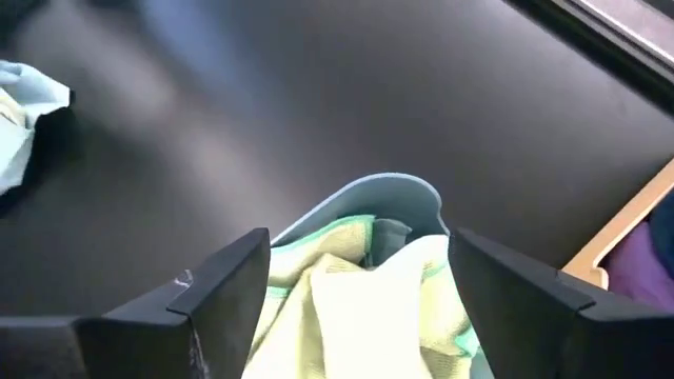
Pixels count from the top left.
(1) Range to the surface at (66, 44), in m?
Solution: Approximately 0.459 metres
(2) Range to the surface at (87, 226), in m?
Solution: Approximately 0.382 metres
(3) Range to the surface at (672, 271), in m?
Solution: Approximately 0.207 metres
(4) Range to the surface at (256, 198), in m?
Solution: Approximately 0.366 metres
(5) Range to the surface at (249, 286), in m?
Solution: Approximately 0.083 metres
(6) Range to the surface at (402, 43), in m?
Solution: Approximately 0.392 metres
